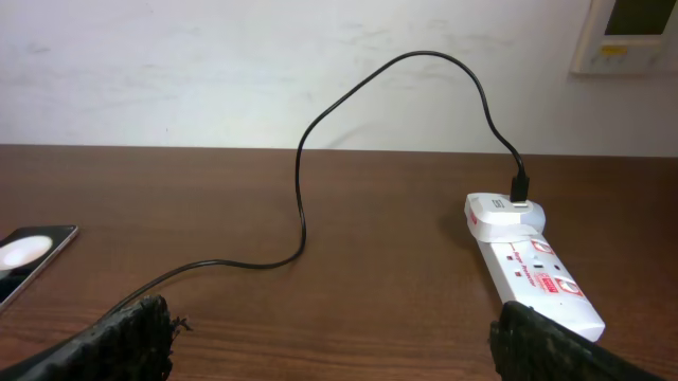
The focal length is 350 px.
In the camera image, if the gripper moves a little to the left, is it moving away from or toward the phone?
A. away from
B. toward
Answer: B.
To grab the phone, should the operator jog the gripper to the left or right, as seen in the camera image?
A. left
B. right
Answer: A.
